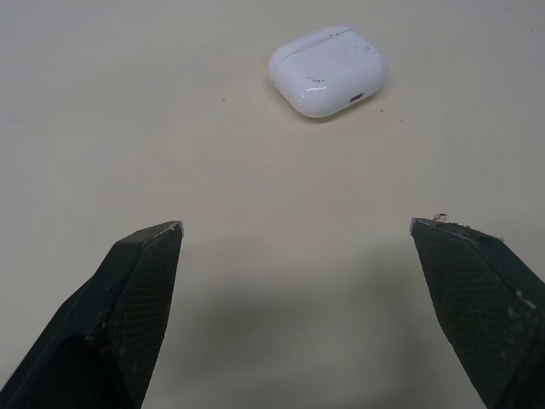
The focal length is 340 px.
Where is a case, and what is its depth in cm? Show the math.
Position in the image: (329, 68)
Endpoints: (279, 93), (375, 47)
Apparent span = √((375 − 279)² + (93 − 47)²) = 106 px
Real span ≈ 4.9 cm
Distance from the camera = focal length × real span / apparent span = 340 × 4.9 / 106 = 15.7 cm
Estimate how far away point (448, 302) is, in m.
0.08
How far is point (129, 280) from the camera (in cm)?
6.5
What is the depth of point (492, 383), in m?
0.07
